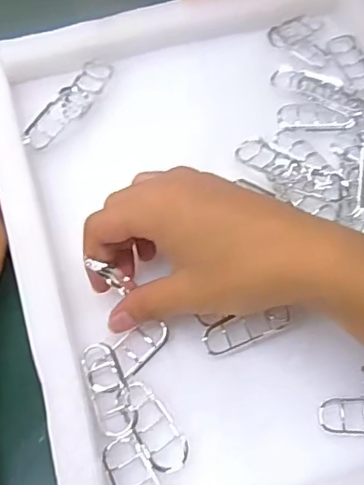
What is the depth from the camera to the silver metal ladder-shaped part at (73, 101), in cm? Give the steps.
Edges: (106, 65), (29, 147)
Physical size across the line of sight ≈ 7.7 cm
Apparent size = √((106 − 29)² + (147 − 65)²) = 112 px
Focal length ≈ 540 px
Depth = focal length × physical size / apparent size = 540 × 7.7 / 112 = 37.1 cm
